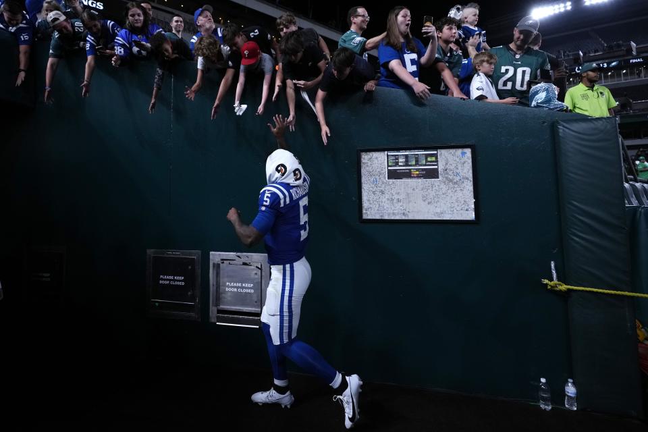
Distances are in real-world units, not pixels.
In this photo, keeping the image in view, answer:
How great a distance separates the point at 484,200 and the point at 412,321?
1189mm

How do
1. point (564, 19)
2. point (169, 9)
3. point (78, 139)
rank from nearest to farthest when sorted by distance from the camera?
point (78, 139)
point (169, 9)
point (564, 19)

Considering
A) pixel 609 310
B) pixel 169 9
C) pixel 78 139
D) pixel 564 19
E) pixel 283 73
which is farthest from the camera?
pixel 564 19

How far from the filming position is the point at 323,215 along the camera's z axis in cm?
318

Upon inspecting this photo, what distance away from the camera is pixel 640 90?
58.7ft

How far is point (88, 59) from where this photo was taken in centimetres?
364

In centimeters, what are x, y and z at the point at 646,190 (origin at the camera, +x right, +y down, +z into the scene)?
(377, -30, 397)

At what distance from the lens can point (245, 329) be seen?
3.31m

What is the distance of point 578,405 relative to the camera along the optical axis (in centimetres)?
255

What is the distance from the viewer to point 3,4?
371 cm

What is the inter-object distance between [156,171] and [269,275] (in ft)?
5.45

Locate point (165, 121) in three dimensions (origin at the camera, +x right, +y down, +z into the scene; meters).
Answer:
(-1.66, -1.00, 3.56)

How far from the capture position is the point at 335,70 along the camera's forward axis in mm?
2916

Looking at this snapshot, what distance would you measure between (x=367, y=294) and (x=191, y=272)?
5.89 feet

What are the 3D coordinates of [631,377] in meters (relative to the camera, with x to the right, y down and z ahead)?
(2.22, 1.17, 2.45)

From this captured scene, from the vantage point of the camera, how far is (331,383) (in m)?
2.46

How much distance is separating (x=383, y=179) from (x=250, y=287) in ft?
5.36

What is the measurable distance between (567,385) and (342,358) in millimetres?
1757

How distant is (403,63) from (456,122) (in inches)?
31.8

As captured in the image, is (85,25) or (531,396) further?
(85,25)

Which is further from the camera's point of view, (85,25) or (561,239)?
(85,25)

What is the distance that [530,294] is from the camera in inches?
106

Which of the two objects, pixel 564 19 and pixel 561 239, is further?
pixel 564 19
